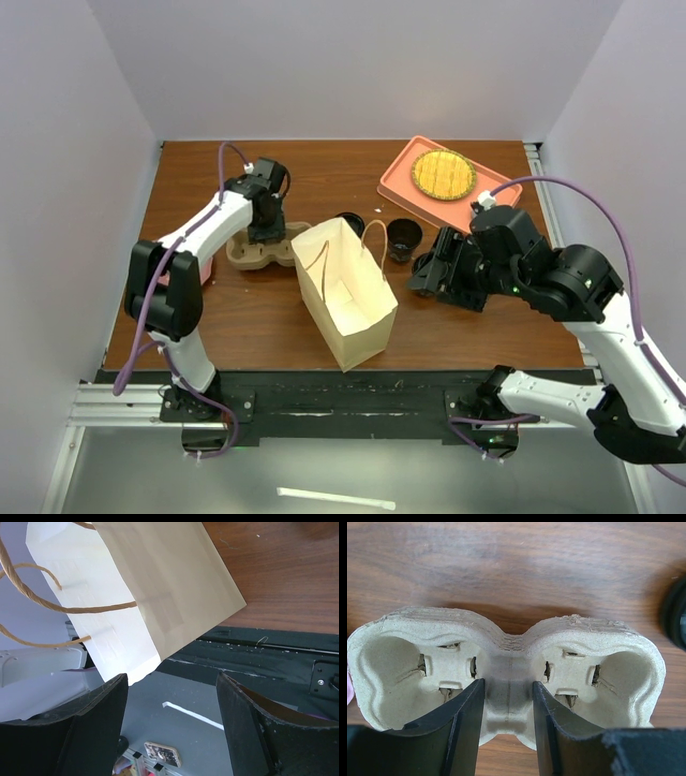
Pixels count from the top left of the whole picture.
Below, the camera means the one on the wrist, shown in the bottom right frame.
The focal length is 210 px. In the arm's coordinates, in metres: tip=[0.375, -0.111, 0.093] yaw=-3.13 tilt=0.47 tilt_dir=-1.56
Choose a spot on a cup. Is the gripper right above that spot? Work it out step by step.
Cup: at (676, 611)
Where the gripper would land: (508, 684)
Error right in the image: about 0.146 m
Error up in the image: about 0.044 m
Image right, in the arm's axes = (cos(yaw), sin(yaw)) = (cos(-3.13), sin(-3.13)) = (-1.000, -0.012)
Image up, in the arm's axes = (-sin(yaw), cos(yaw)) = (0.012, -1.000)
Move = error right * image right + error up * image up = 0.146 * (-1.000, -0.012) + 0.044 * (0.012, -1.000) = (-0.145, -0.046) m
Target = tip + move = (0.375, -0.111) + (-0.145, -0.046) = (0.230, -0.157) m
Distance to move = sqrt((-0.145)^2 + (-0.046)^2) = 0.152 m
Lined up (within 0.02 m)? 0.152 >= 0.02, so no
